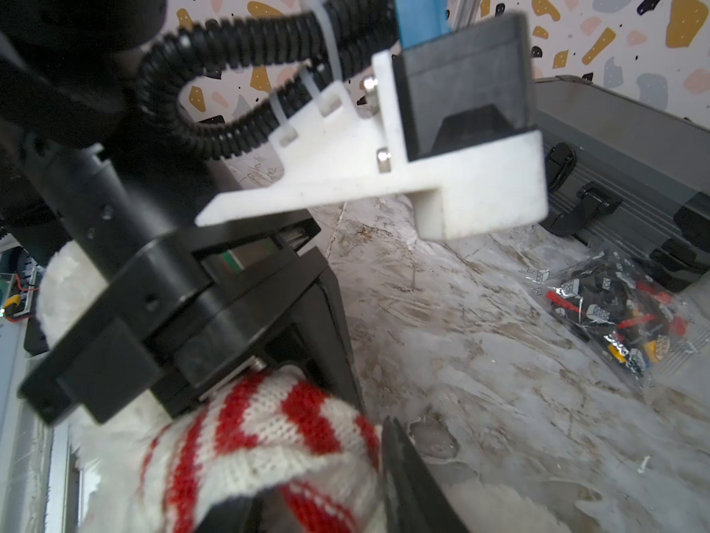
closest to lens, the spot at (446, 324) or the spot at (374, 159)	The spot at (374, 159).
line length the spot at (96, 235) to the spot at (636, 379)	36.3 cm.
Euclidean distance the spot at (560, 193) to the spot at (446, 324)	24.2 cm.
